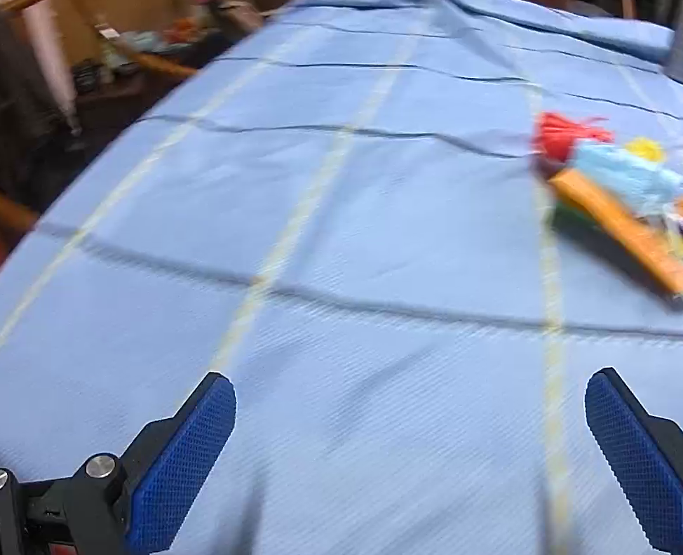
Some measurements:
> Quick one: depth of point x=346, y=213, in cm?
about 26.7cm
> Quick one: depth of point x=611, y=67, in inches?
about 17.7in
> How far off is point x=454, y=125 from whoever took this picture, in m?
about 0.336m
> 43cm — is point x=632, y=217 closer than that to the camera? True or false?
true
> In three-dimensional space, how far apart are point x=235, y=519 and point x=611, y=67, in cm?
about 63.0cm
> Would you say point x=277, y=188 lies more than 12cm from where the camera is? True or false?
true
